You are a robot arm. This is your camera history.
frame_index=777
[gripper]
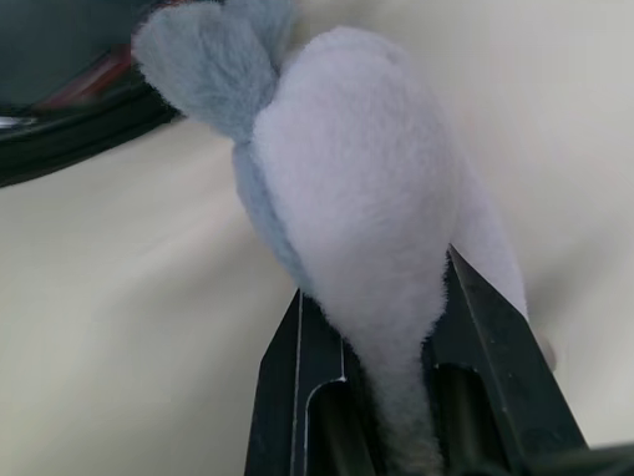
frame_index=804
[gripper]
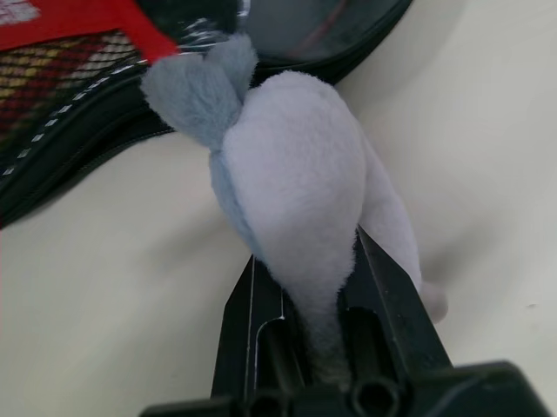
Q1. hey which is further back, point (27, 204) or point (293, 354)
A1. Point (27, 204) is further.

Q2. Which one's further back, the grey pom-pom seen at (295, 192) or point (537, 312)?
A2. Point (537, 312), I'd say.

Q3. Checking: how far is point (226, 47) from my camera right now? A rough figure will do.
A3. It's 3 inches away.

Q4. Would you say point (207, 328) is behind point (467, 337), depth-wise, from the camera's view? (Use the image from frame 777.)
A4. yes

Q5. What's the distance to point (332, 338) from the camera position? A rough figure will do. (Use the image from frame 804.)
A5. I'd say 3 inches.

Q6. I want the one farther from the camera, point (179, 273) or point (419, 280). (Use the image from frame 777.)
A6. Point (179, 273) is farther.

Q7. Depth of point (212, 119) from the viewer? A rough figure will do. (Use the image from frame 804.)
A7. Close to 3 inches.

